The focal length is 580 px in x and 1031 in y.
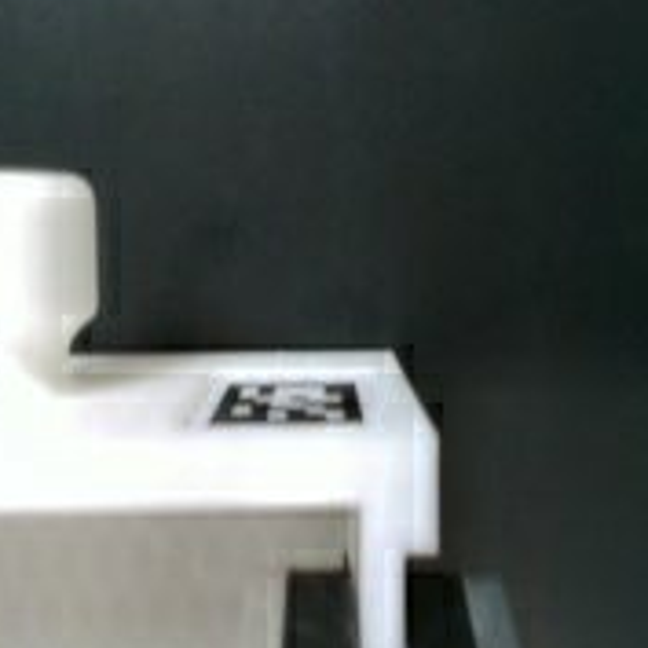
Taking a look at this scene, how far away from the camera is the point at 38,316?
0.293 feet

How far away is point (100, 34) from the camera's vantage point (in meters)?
0.109

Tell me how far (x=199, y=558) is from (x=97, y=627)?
0.89 inches

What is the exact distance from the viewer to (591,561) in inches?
4.24

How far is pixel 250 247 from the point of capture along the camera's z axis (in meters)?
0.109

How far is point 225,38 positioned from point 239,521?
5.3 cm

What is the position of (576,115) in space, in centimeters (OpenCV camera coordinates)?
(4.4, -2.1, 10.1)

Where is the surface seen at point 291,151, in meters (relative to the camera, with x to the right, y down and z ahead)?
(-0.006, -0.018, 0.107)

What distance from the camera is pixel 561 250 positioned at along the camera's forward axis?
0.339 ft

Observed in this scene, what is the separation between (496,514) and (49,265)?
3.18 inches

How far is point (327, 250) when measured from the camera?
4.24 inches

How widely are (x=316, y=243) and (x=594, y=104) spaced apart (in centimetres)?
5.1

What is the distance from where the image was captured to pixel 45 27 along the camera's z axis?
0.110m

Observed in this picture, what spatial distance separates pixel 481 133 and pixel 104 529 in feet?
0.279

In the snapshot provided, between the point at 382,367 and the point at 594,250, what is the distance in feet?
0.130

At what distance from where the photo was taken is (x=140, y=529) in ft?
0.385

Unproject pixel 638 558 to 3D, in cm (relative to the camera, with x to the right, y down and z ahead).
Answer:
(5.8, 2.4, 10.7)

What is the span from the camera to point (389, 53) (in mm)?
103
